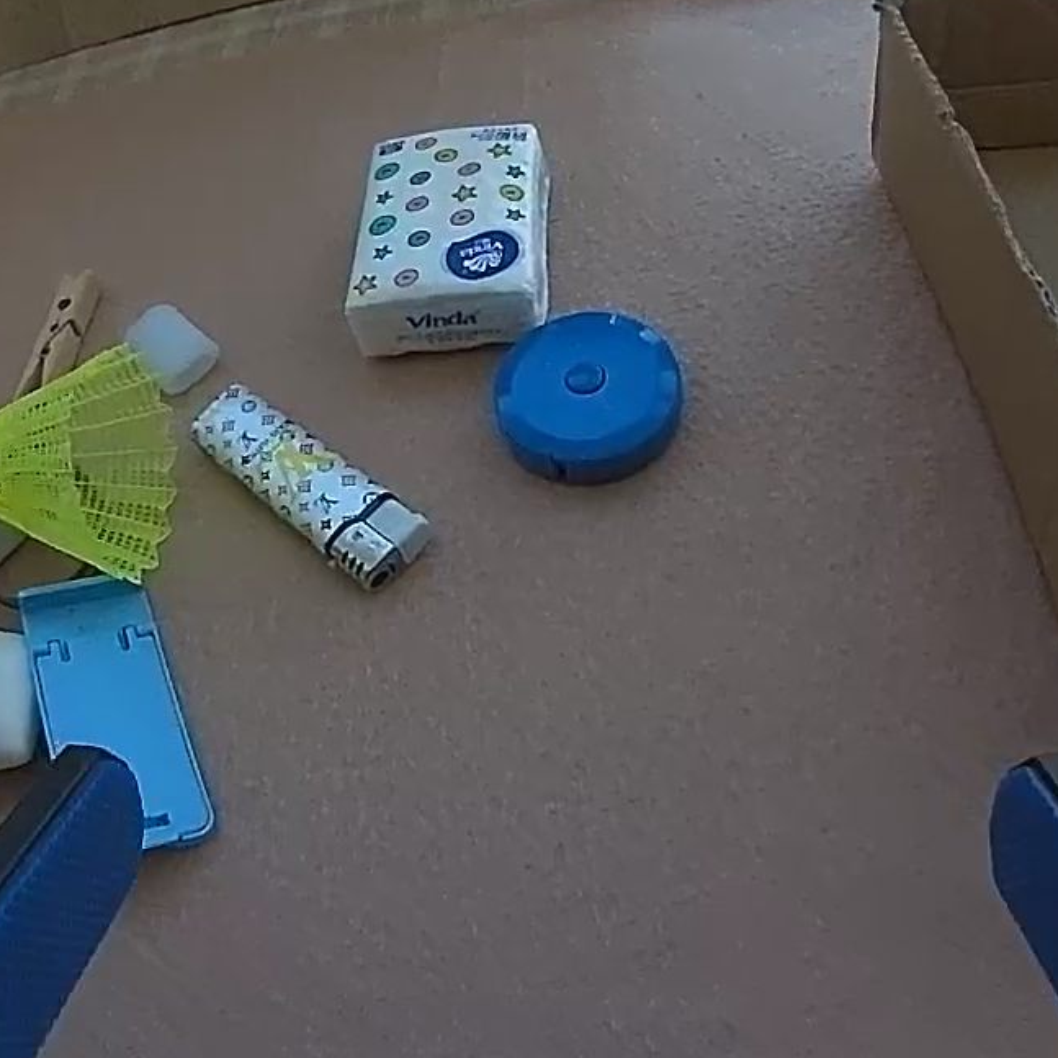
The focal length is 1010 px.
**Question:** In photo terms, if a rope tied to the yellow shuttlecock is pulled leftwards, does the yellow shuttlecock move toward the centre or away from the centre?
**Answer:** away from the centre

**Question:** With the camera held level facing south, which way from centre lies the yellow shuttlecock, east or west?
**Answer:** east

